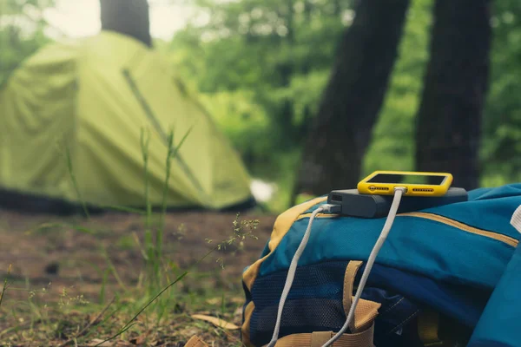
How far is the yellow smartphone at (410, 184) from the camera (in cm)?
63.7
